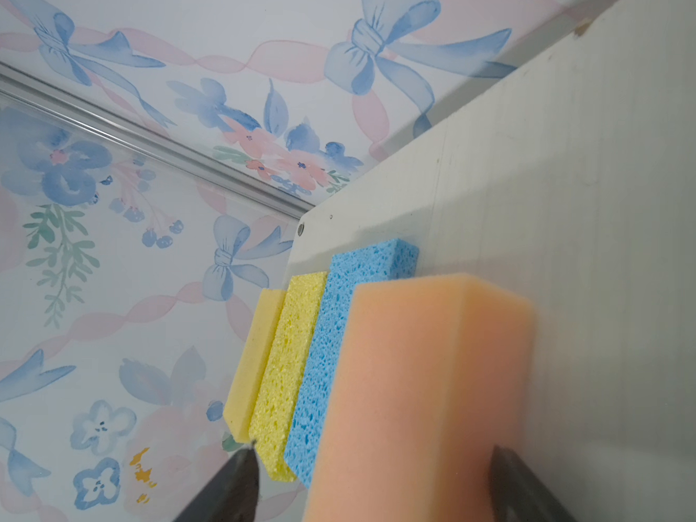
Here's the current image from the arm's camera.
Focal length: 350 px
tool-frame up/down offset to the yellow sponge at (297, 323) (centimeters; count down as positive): 6.0
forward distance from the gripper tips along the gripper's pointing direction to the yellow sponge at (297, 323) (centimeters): 14.8
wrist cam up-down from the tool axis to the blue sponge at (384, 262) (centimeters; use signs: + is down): -1.0
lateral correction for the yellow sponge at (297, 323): left
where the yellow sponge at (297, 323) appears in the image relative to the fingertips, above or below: above
